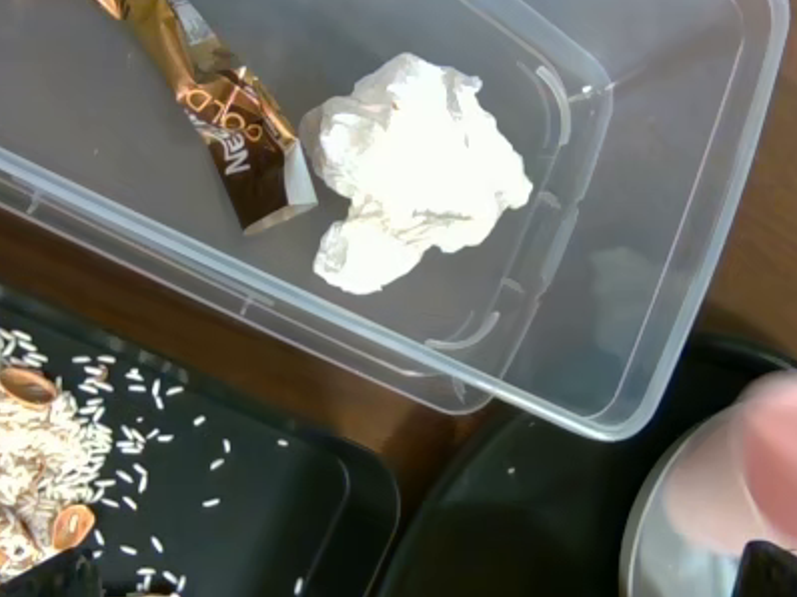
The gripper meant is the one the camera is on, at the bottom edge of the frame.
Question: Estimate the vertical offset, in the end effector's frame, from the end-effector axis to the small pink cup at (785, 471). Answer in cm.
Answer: down: 10 cm

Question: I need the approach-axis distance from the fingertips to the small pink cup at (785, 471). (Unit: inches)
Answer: 6 in

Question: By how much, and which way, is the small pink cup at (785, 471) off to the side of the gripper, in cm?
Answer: right: 16 cm

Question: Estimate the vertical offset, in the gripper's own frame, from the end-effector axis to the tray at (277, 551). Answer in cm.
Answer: down: 13 cm

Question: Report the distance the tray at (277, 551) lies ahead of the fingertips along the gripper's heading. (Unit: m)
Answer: 0.14 m

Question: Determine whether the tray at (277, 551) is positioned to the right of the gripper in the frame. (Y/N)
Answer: N

